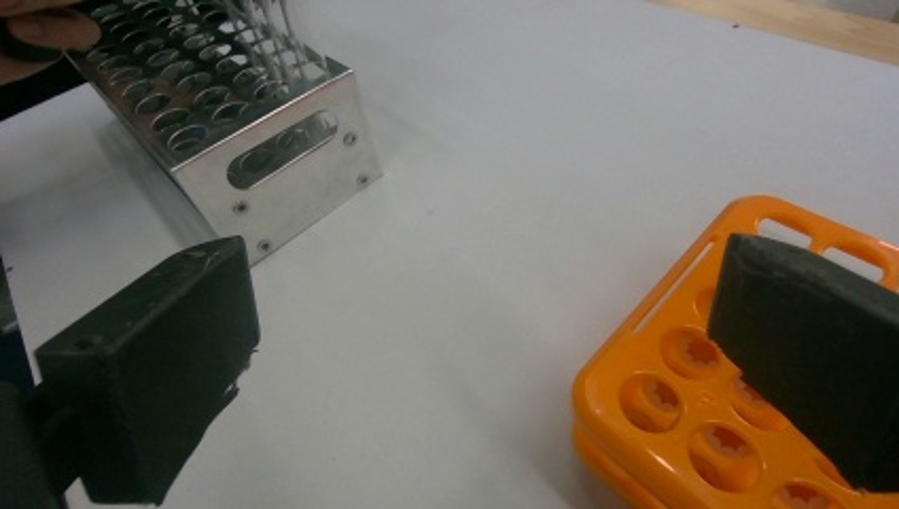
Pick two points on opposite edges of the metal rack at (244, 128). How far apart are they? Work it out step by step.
Physical size ≈ 9.1 cm
Edges: (154, 157), (294, 37)
Apparent size = √((294 − 154)² + (157 − 37)²) = 184 px
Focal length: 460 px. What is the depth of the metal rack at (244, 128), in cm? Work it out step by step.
Distance = focal length × physical size / apparent size = 460 × 9.1 / 184 = 22.8 cm
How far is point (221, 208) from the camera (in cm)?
22.8
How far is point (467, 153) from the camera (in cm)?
29.7
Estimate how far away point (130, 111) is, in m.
0.240
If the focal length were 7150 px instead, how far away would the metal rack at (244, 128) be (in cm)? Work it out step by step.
Distance = focal length × physical size / apparent size = 7150 × 9.1 / 184 = 353.6 cm
